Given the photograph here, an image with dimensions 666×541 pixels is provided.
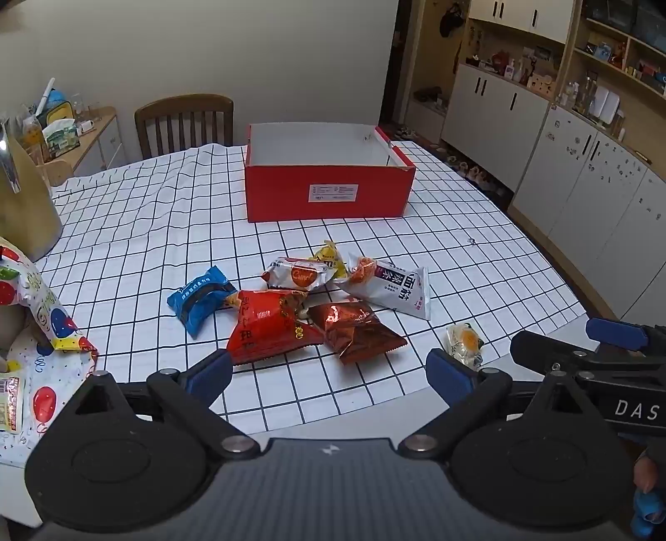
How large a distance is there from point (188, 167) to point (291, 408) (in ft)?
1.865

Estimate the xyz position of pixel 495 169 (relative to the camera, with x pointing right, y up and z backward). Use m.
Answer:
(1.330, 0.866, -2.126)

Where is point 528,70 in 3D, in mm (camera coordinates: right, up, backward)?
(1619, 1674, -1709)

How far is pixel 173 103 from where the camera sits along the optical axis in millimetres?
1024

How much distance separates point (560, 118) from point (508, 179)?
0.695 m

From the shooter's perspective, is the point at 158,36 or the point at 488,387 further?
the point at 158,36

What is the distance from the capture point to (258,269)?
1.422 ft

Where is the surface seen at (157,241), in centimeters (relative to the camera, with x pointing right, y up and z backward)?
(-27.8, 5.9, -45.1)

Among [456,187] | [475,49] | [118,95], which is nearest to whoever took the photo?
[456,187]

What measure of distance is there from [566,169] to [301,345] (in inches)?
83.72

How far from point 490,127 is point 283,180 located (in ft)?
7.597

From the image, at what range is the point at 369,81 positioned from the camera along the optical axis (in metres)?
1.298

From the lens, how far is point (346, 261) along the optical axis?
46.3 cm

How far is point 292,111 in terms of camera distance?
4.255 ft

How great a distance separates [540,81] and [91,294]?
107.39 inches

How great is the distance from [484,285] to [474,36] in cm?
273.5

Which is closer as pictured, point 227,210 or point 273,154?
point 227,210

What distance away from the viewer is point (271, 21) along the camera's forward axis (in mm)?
942

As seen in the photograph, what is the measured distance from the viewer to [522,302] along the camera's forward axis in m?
0.434

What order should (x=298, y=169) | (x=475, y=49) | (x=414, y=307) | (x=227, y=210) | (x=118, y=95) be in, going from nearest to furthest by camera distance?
(x=414, y=307) → (x=298, y=169) → (x=227, y=210) → (x=118, y=95) → (x=475, y=49)

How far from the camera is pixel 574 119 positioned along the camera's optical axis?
1.320m

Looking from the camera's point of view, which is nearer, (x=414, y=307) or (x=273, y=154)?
(x=414, y=307)

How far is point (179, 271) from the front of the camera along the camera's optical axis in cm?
41.3
